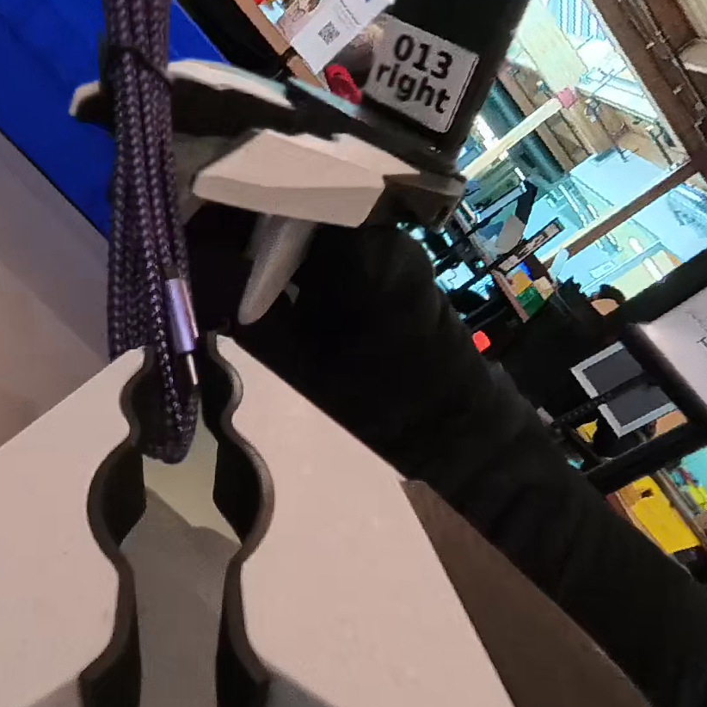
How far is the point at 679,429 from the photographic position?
64.7 cm

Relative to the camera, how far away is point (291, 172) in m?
0.18

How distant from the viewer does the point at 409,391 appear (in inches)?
13.41

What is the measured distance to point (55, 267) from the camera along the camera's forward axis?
0.36m

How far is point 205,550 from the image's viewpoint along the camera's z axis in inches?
12.59

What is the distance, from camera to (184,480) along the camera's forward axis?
0.34 metres

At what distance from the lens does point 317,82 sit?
5.690 ft

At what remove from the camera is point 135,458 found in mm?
96

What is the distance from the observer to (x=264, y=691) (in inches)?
2.57
